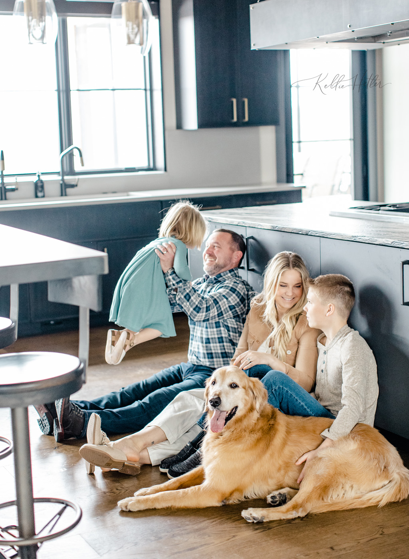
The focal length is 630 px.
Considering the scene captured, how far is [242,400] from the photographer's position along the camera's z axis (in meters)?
2.00

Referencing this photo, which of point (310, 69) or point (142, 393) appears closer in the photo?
point (142, 393)

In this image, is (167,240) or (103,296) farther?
(103,296)

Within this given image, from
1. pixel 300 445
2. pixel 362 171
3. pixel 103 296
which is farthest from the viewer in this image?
pixel 362 171

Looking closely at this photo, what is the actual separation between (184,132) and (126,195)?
2.49 ft

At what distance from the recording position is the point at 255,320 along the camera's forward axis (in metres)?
2.52

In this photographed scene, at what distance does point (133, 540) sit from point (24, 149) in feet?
11.6

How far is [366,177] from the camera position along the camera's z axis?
5.80m

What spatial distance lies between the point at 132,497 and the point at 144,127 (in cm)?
364

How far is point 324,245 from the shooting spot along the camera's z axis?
8.42 ft

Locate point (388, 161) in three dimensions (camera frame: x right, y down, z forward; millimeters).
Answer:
(1670, -1069, 5691)

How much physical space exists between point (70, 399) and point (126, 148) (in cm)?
279

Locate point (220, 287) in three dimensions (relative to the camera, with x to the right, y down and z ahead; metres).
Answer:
(0.07, 0.03, 2.65)

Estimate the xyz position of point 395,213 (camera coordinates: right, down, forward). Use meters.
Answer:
(0.88, -0.31, 2.90)

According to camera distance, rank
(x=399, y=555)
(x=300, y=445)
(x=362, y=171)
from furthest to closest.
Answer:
(x=362, y=171) → (x=300, y=445) → (x=399, y=555)

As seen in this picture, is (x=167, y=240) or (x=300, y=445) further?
(x=167, y=240)

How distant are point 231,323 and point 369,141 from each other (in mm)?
3718

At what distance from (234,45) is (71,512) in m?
3.82

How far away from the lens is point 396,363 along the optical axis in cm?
228

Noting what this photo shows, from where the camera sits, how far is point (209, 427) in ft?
6.73

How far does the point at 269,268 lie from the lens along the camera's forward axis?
253 cm

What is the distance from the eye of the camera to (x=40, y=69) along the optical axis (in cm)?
463

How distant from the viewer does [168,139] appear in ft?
16.5
